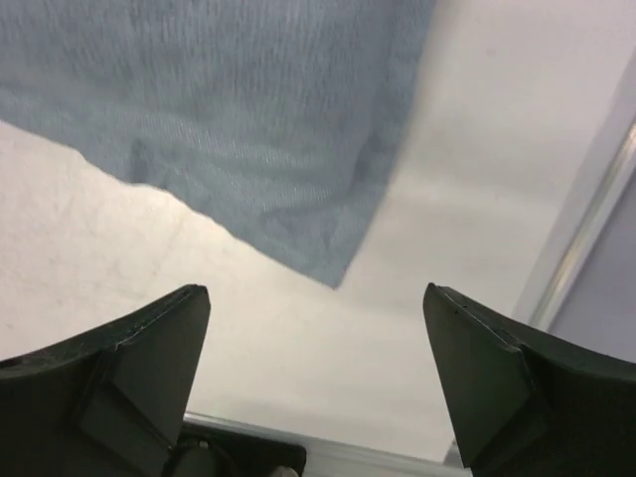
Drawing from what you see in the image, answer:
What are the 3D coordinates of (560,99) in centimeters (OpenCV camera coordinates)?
(16.1, -9.0, 25.6)

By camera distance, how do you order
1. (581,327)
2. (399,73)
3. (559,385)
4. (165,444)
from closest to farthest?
1. (559,385)
2. (165,444)
3. (399,73)
4. (581,327)

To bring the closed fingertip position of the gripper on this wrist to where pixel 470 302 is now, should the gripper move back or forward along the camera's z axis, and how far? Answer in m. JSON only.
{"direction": "back", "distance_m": 0.032}

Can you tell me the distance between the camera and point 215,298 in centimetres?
32.7

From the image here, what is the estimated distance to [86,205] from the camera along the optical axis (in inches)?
11.74

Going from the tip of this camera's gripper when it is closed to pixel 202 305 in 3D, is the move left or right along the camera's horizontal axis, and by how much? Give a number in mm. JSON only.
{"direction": "left", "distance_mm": 37}

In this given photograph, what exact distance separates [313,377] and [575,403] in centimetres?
31.5

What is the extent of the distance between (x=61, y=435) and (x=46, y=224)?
0.295 meters

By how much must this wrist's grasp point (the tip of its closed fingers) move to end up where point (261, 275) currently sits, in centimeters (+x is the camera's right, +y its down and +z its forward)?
(-3.9, 1.1, 16.8)

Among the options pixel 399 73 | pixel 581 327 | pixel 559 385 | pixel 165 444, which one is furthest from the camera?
pixel 581 327

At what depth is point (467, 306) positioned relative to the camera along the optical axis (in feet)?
0.372

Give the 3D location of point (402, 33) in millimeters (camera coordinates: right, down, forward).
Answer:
(51, -119, 228)

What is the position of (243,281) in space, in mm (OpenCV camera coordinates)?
(-57, 35, 320)

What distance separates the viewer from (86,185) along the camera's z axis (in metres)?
0.292

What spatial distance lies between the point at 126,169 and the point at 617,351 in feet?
1.319

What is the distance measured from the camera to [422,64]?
249mm

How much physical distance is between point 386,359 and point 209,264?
0.172 metres

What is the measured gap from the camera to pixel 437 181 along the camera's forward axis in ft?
0.919

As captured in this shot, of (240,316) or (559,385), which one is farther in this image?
(240,316)

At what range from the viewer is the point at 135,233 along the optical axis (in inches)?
12.05

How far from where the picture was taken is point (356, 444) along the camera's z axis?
39.1cm

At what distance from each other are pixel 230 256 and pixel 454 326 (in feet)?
0.733

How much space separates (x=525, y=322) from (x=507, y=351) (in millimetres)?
285

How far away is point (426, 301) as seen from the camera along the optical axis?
0.147 m

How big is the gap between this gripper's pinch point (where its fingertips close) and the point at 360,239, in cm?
15.6

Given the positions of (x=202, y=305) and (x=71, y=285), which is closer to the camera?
(x=202, y=305)

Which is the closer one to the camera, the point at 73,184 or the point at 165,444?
the point at 165,444
